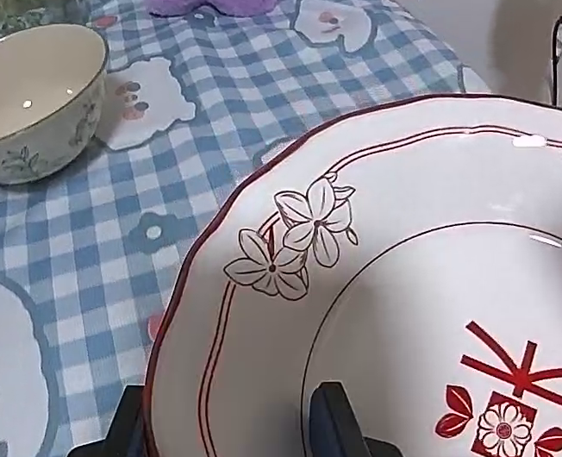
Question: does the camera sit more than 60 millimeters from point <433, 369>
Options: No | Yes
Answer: Yes

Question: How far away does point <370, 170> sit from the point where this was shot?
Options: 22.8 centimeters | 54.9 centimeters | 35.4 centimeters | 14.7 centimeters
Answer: 14.7 centimeters

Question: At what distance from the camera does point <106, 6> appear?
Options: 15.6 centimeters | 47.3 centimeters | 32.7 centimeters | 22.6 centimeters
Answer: 47.3 centimeters

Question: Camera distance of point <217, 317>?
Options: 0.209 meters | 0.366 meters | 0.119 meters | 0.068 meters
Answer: 0.119 meters

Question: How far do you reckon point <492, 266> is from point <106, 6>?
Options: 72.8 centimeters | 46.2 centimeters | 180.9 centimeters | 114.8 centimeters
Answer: 46.2 centimeters

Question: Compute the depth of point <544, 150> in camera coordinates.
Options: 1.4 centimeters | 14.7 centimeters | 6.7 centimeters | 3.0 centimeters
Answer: 14.7 centimeters

